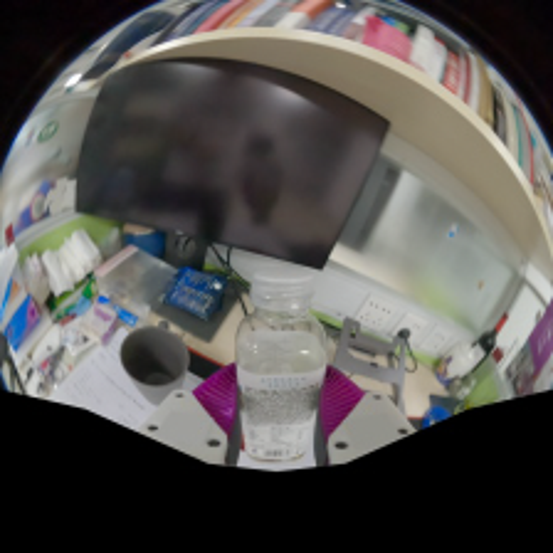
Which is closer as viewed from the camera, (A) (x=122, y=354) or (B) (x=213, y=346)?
(A) (x=122, y=354)

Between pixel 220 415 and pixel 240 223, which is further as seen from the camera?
pixel 240 223

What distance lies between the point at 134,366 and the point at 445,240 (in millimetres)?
630

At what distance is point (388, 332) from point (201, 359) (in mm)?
446

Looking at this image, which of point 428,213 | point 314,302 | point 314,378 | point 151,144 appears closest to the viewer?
point 314,378

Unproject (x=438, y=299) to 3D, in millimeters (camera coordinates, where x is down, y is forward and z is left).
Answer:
(64, 441, -416)

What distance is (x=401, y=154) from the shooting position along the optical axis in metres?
0.327

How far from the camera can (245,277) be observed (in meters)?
0.522

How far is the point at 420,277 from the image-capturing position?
43.2 centimetres

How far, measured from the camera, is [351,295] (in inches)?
18.62

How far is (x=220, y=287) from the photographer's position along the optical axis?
0.419 m

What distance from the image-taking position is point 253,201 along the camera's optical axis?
33.0cm

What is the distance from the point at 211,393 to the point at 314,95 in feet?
1.229

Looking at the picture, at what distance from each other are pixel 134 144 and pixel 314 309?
0.524 metres

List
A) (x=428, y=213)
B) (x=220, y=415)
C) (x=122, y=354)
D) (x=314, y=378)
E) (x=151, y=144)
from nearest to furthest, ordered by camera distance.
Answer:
(x=220, y=415)
(x=314, y=378)
(x=122, y=354)
(x=151, y=144)
(x=428, y=213)

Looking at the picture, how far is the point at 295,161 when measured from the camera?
0.977 ft

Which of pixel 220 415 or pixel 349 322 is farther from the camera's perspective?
pixel 349 322

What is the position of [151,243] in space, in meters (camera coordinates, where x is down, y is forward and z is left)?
(-0.074, 0.431, 0.289)

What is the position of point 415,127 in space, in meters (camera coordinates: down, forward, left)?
(-0.232, 0.217, -0.216)

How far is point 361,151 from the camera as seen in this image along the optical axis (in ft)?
0.947

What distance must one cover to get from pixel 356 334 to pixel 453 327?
0.334 m

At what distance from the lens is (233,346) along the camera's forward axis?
0.382 metres

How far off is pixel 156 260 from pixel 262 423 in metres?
0.408
